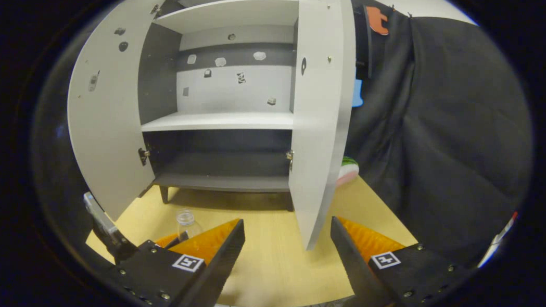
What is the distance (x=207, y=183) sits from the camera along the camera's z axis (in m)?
0.513

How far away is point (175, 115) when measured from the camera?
1.764ft

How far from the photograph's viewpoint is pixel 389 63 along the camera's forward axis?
1.957 feet

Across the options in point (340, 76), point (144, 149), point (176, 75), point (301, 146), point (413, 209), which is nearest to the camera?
point (340, 76)

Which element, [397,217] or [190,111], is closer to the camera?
[190,111]

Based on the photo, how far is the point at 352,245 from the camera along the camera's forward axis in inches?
3.50

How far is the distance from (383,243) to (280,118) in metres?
0.440

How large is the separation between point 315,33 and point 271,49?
16.53 inches

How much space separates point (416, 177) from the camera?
0.666m

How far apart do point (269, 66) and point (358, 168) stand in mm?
566

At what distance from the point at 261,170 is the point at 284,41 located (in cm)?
58.0

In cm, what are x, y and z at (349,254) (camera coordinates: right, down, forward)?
(5.2, 8.0, 8.7)

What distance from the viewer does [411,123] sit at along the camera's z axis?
2.201ft

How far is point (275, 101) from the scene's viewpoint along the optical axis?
61.2 cm

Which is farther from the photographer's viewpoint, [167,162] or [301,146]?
[167,162]

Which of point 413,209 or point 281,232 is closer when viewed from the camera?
point 281,232

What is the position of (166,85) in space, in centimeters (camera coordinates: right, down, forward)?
(-42.0, -29.7, 49.5)

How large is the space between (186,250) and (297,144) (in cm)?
30.6

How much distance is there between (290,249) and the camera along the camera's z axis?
382mm

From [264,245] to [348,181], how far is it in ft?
1.291

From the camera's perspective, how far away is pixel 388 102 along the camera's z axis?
0.663 metres

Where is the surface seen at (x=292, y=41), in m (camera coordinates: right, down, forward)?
(0.065, -0.499, 0.513)

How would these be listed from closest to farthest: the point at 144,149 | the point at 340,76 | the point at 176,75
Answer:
the point at 340,76 < the point at 144,149 < the point at 176,75
